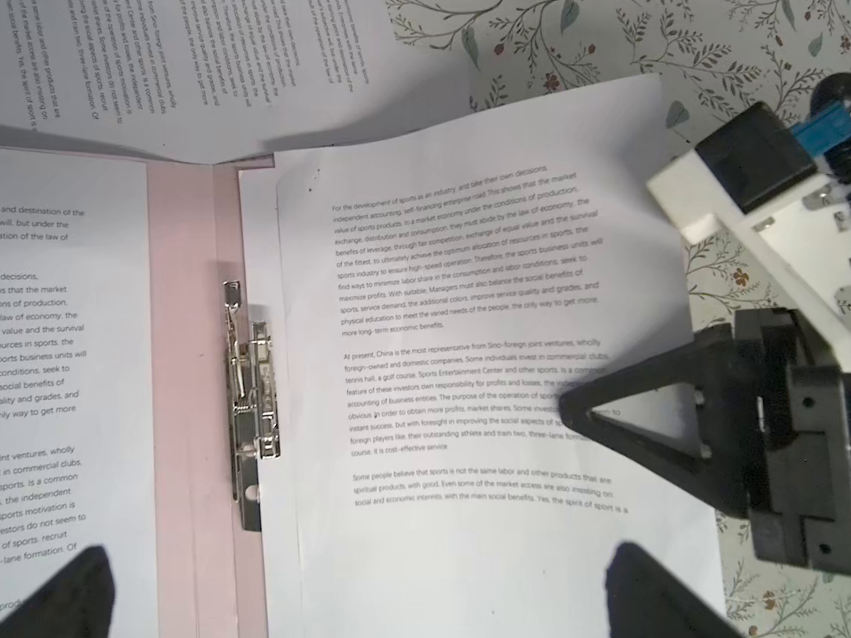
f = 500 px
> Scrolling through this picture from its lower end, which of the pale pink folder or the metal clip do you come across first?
The pale pink folder
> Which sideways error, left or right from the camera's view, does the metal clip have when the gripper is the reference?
Left
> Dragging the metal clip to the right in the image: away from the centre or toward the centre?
Toward the centre
